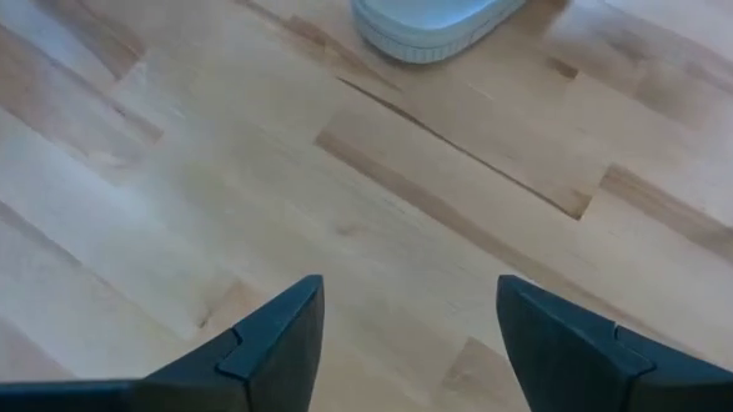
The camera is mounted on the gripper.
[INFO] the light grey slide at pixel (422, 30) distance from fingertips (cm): 17.3
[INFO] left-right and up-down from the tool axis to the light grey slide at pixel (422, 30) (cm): 1.1 right, then 7.7 up
